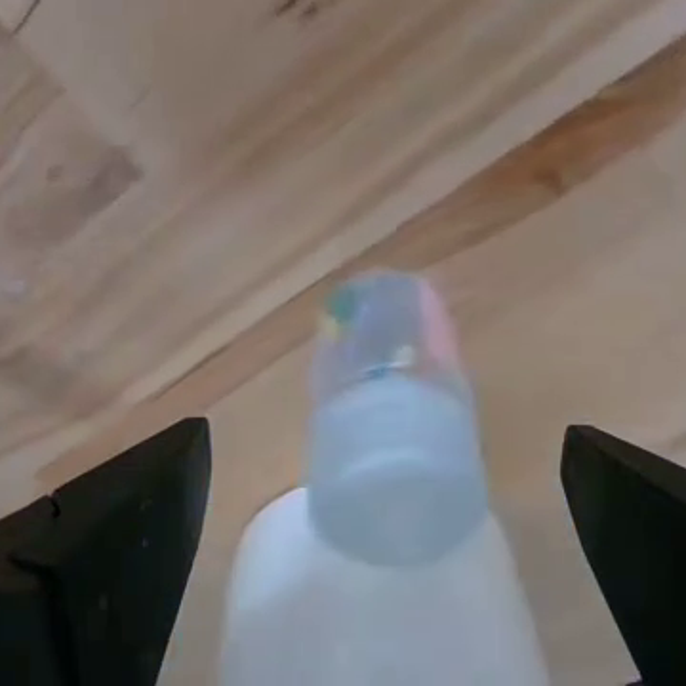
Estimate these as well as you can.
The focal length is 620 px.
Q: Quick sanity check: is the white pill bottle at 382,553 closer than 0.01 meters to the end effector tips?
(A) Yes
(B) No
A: (B) No
